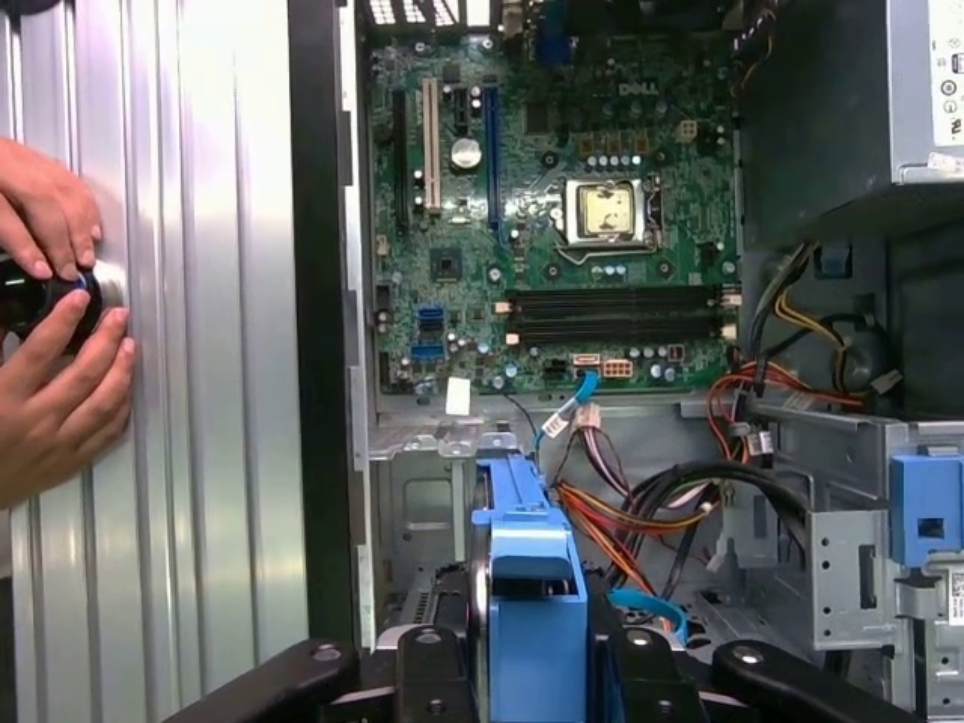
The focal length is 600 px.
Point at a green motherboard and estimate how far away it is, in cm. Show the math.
Location: (553, 240)
Edge pixels: (376, 217), (734, 210)
Span in pixels = √((734 - 376)² + (217 - 210)²) = 358 px
Real span ≈ 24.3 cm
Depth = focal length × real span / span in pixels = 600 × 24.3 / 358 = 40.7 cm
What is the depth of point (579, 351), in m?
0.399
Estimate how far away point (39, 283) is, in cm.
37.6
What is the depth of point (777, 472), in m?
0.353
